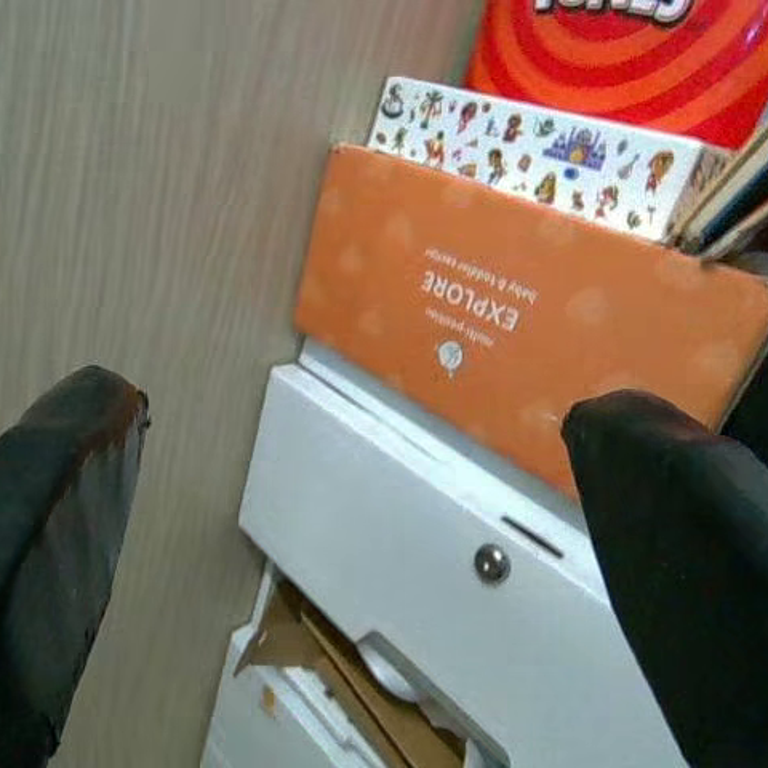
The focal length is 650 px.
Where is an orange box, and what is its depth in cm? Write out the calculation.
Position in the image: (503, 311)
Edge pixels: (306, 266), (729, 407)
Span in pixels = sqrt((729 - 306)^2 + (407 - 266)^2) = 446 px
Real span: about 24.5 cm
Distance from the camera = focal length * real span / span in pixels = 650 * 24.5 / 446 = 35.7 cm
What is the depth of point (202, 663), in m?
0.539
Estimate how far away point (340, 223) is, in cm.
39.6
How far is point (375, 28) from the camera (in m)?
0.375
